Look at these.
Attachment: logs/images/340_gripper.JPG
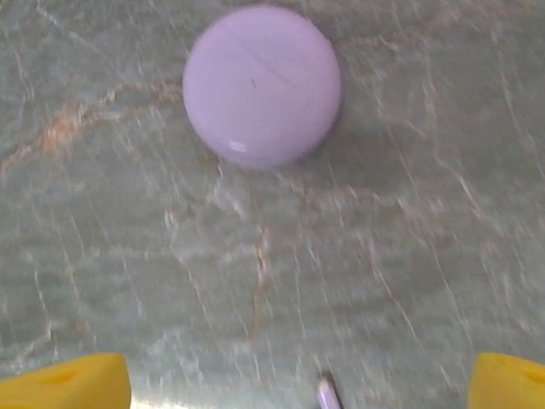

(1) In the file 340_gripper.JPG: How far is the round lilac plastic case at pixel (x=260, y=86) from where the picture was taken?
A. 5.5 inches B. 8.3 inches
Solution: A. 5.5 inches
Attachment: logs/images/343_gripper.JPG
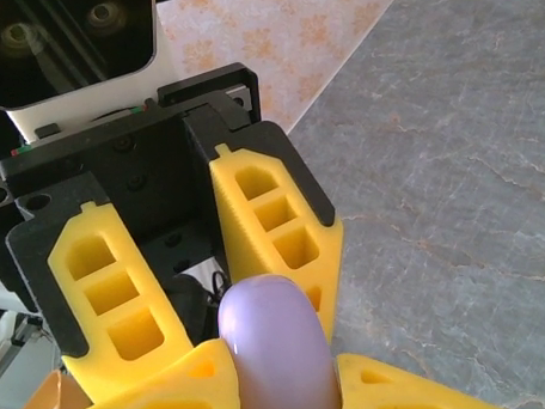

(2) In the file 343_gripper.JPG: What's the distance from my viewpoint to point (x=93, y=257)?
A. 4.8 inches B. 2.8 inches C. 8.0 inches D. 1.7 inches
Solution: A. 4.8 inches
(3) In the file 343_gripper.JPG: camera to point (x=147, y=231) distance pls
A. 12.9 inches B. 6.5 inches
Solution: B. 6.5 inches
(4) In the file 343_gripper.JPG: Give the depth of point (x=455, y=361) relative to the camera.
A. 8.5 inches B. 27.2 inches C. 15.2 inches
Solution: C. 15.2 inches
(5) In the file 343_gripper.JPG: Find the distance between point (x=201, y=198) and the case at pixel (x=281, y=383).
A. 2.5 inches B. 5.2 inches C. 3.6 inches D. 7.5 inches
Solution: C. 3.6 inches
